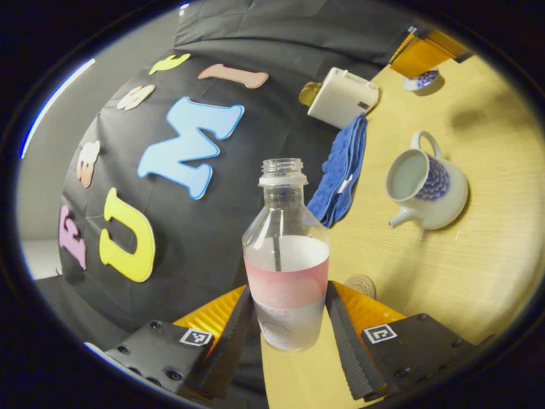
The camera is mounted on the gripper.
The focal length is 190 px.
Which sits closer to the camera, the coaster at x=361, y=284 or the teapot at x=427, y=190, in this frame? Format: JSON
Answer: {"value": "teapot"}
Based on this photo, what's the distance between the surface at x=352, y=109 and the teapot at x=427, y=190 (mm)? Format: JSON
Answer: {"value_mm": 427}
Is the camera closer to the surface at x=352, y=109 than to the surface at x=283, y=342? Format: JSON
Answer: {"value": false}
